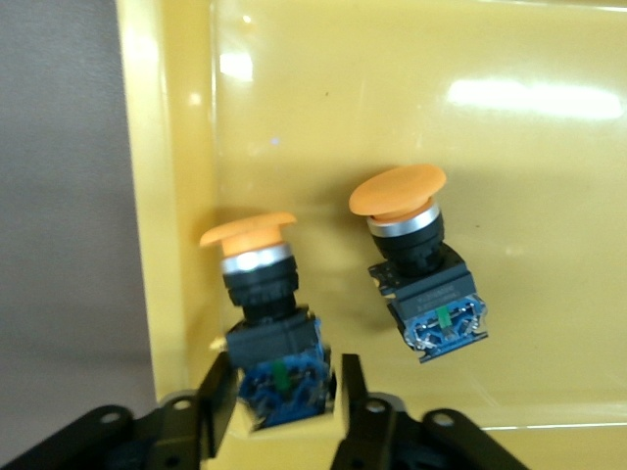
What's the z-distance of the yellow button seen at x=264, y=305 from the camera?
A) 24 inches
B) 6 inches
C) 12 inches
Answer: B)
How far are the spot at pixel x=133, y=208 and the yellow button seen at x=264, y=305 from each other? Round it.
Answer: 3 inches
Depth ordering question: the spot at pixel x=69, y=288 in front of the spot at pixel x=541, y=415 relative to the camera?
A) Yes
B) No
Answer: A)
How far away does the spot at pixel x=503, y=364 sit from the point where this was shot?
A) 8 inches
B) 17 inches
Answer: A)
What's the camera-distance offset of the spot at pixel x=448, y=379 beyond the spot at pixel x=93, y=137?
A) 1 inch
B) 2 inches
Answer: B)
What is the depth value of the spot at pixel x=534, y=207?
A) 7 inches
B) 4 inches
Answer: A)
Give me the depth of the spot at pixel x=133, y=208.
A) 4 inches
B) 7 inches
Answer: B)
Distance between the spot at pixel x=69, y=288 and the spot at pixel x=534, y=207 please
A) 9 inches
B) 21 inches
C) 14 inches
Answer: A)
